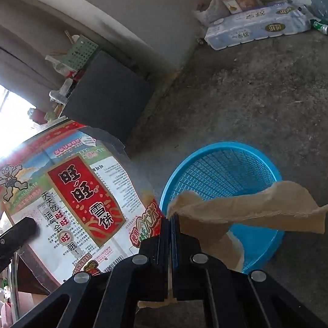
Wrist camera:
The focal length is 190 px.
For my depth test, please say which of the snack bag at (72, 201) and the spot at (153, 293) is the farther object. snack bag at (72, 201)
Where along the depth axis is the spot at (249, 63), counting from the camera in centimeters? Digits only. 63.4
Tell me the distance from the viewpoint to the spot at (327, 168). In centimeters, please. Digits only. 33.7
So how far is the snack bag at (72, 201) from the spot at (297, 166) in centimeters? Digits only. 50.1
